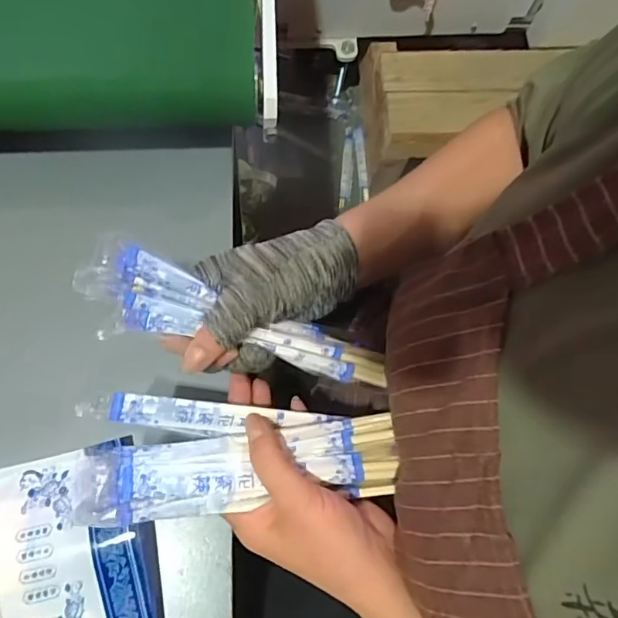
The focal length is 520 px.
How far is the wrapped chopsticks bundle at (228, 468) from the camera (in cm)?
31.9
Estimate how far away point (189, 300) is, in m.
0.322
